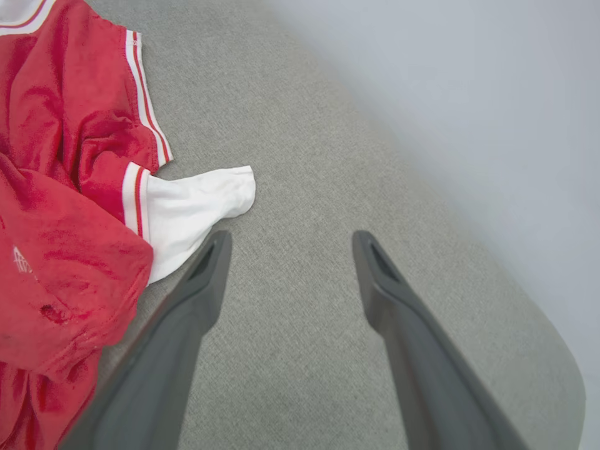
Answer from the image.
Is it the point at (x=195, y=77) or the point at (x=408, y=326) that's farther from the camera?
=> the point at (x=195, y=77)
Measure the straight-line distance from the point at (x=489, y=94) to the point at (x=166, y=199). A rough figure will do.
=> 48 centimetres
Estimate depth: the point at (x=489, y=94). A rough figure will do.
=> 46 centimetres
How far apart, point to point, are the point at (x=195, y=77) and the point at (x=250, y=180)? A rough figure will do.
=> 14 centimetres
